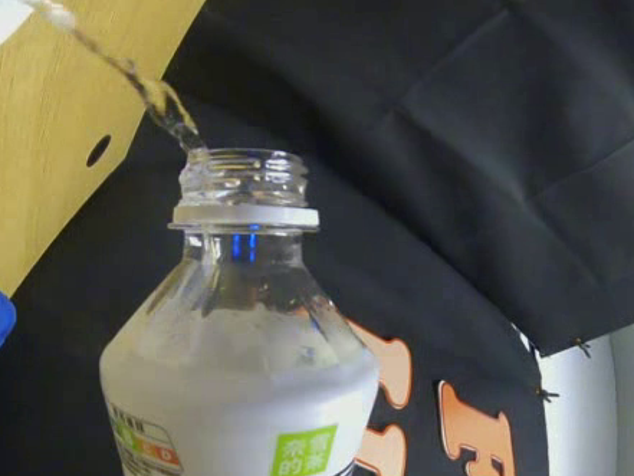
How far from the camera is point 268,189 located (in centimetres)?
8.5

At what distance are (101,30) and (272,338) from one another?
41.8cm

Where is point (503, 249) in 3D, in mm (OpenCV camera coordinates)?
(510, 8, 1200)

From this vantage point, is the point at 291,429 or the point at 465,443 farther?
the point at 465,443

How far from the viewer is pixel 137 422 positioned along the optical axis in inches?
2.58

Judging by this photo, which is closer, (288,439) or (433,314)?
(288,439)

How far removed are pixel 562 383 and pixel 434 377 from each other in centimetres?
102.8

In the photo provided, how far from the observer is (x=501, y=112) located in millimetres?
997

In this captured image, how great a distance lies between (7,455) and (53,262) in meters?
0.311

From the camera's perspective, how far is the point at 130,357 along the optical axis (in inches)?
2.75

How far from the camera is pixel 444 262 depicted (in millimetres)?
1224

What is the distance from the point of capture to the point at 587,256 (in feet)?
3.970

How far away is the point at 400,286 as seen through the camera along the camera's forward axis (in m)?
1.005

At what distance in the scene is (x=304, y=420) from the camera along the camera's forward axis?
0.065m

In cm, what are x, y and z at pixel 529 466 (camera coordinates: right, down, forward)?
(64.3, 66.4, 106.3)

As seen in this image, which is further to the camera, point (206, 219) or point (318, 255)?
point (318, 255)

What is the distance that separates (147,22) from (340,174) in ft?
2.201
